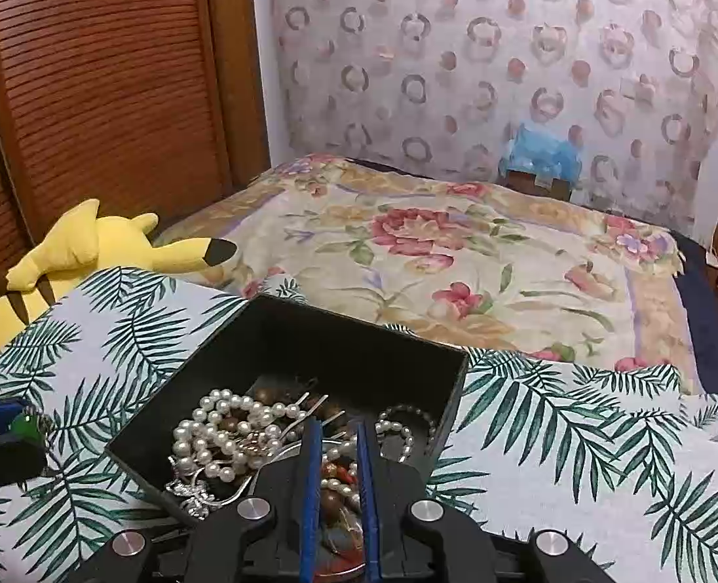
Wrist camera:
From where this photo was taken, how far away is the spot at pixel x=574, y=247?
974 millimetres

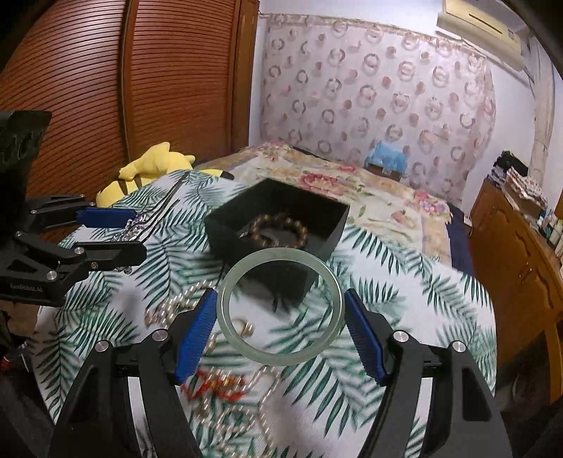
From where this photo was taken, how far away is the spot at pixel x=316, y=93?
1722 millimetres

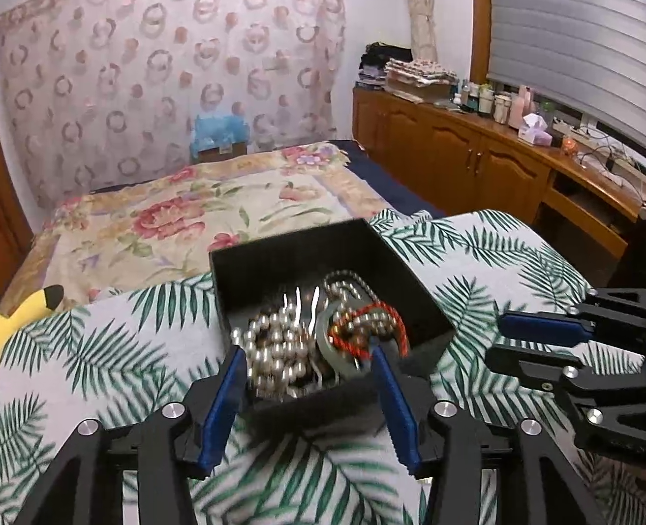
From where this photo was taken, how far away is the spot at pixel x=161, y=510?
38 millimetres

